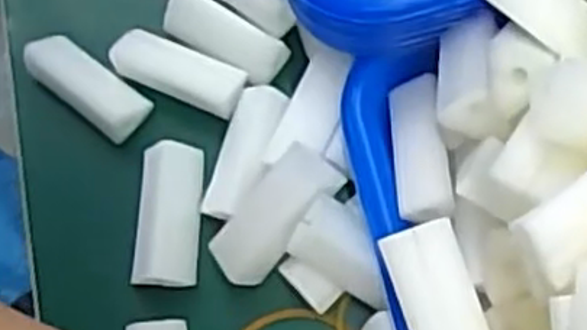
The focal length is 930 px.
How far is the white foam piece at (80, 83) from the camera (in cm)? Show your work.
Edges: (31, 41), (137, 128)
Physical span ≈ 4.8 cm
Span in pixels = √((137 − 31)² + (128 − 41)²) = 137 px
Depth = focal length × physical span ÷ span in pixels = 930 × 4.8 ÷ 137 = 32.6 cm
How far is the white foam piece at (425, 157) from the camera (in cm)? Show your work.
Edges: (411, 79), (430, 220)
Physical span ≈ 4.3 cm
Span in pixels = √((430 − 411)² + (220 − 79)²) = 142 px
Depth = focal length × physical span ÷ span in pixels = 930 × 4.3 ÷ 142 = 28.2 cm
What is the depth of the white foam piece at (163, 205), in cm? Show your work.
Edges: (173, 140), (163, 287)
Physical span ≈ 4.8 cm
Span in pixels = √((173 − 163)² + (287 − 140)²) = 147 px
Depth = focal length × physical span ÷ span in pixels = 930 × 4.8 ÷ 147 = 30.4 cm
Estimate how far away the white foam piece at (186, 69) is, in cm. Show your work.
Edges: (113, 44), (239, 97)
Physical span ≈ 4.8 cm
Span in pixels = √((239 − 113)² + (97 − 44)²) = 137 px
Depth = focal length × physical span ÷ span in pixels = 930 × 4.8 ÷ 137 = 32.6 cm
